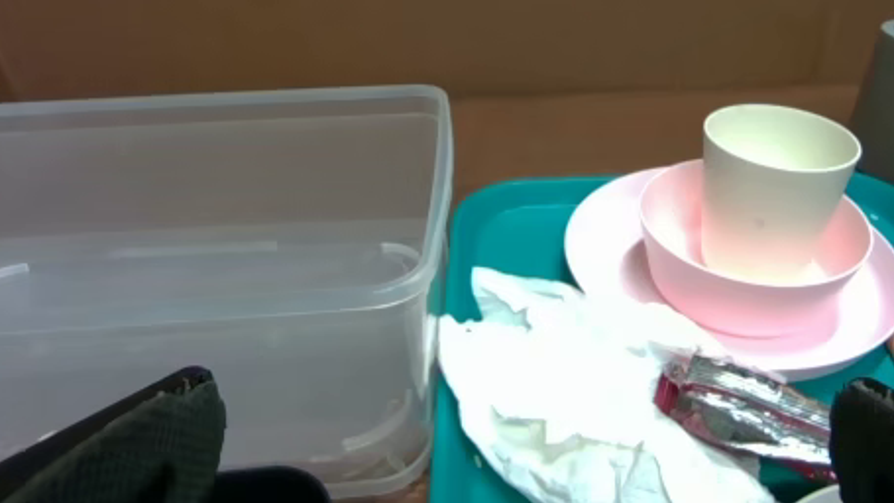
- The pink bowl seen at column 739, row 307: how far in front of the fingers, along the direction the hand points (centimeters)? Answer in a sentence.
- Counting only the direction the gripper points, the pink bowl seen at column 739, row 307 is ahead of the jaw tips by 17.5 cm.
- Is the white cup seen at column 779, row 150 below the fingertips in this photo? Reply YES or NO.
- NO.
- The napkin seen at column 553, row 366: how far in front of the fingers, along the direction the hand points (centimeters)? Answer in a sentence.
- Counting only the direction the gripper points, the napkin seen at column 553, row 366 is ahead of the jaw tips by 15.3 cm.
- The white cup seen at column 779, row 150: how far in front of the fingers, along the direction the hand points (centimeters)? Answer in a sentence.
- Counting only the direction the gripper points, the white cup seen at column 779, row 150 is ahead of the jaw tips by 24.5 cm.
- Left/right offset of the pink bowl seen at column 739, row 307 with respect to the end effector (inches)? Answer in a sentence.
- With respect to the gripper tips, the lateral displacement of the pink bowl seen at column 739, row 307 is 3.9 in to the right.
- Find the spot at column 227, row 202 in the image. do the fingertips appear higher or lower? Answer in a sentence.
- The fingertips are lower in the image.
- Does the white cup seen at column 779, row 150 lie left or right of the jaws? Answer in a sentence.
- The white cup seen at column 779, row 150 is positioned to the gripper's right.
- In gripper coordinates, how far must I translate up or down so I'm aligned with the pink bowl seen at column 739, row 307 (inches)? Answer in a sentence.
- The up/down offset of the pink bowl seen at column 739, row 307 from the tool axis, in the tool frame, is 4.6 in down.
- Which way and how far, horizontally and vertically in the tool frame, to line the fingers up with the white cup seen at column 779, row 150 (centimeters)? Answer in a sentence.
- The in-plane displacement from the gripper axis to the white cup seen at column 779, row 150 amounts to 13.4 cm to the right and 6.5 cm down.
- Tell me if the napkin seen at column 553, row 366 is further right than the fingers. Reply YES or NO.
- YES.
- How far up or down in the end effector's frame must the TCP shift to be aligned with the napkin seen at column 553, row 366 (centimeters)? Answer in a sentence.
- The gripper's vertical error to the napkin seen at column 553, row 366, expressed in its own frame, is 13.3 cm down.
